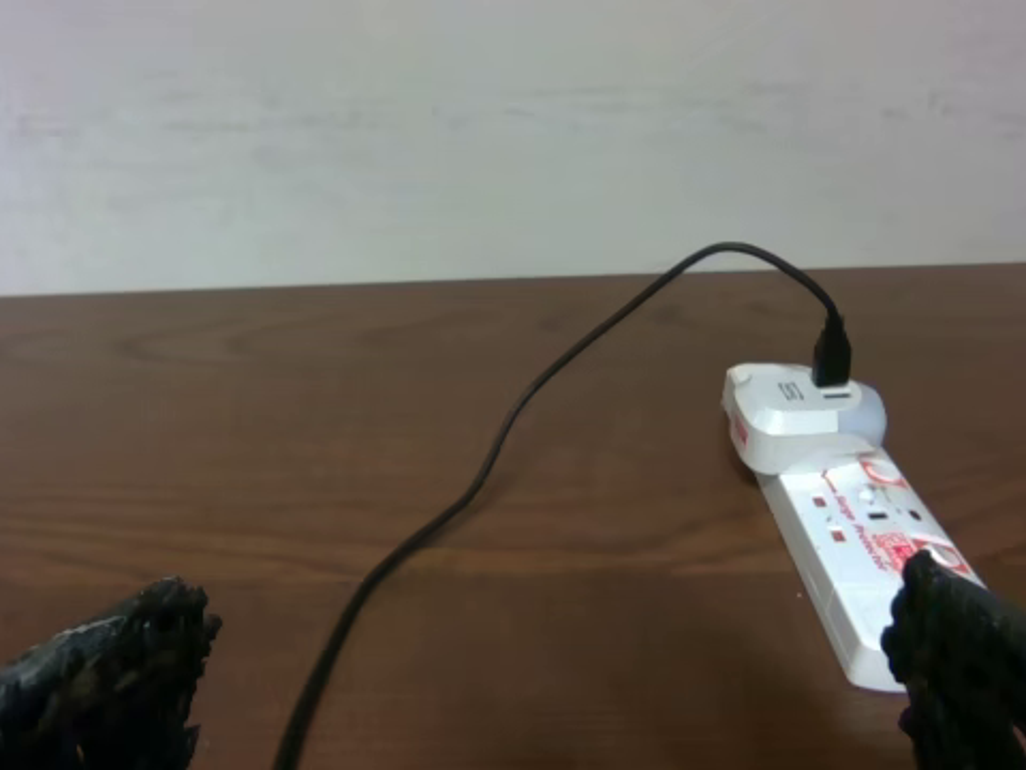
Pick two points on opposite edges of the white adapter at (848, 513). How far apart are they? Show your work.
Physical span ≈ 6.6 cm
Endpoints: (788, 544), (906, 484)
Span in the image = √((906 - 788)² + (544 - 484)²) = 132 px
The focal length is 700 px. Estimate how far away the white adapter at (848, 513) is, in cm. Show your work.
Distance = focal length · physical span / span in the image = 700 · 6.6 / 132 = 35.0 cm
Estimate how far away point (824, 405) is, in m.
0.331
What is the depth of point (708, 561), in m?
0.328
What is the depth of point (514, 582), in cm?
32.2
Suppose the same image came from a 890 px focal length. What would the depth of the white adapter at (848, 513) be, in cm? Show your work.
Distance = focal length · physical span / span in the image = 890 · 6.6 / 132 = 44.5 cm
